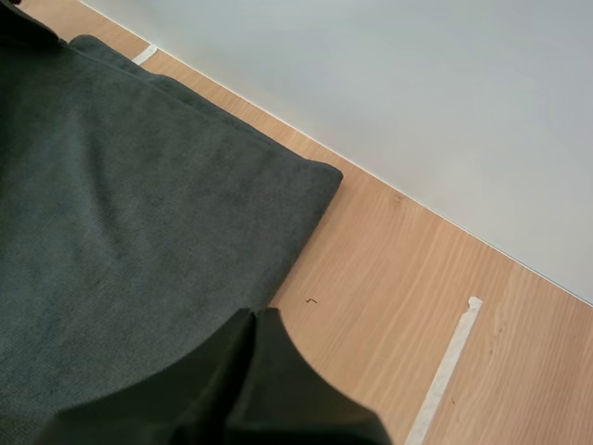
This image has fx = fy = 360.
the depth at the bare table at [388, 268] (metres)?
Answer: 0.338 m.
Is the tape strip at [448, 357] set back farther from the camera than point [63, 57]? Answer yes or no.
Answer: No.
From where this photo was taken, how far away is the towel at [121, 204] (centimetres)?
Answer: 33.4 cm.
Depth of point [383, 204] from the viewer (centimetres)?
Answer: 36.5 cm.
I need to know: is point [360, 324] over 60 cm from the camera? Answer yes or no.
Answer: No.
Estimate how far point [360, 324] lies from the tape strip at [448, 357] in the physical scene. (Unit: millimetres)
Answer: 81 mm.
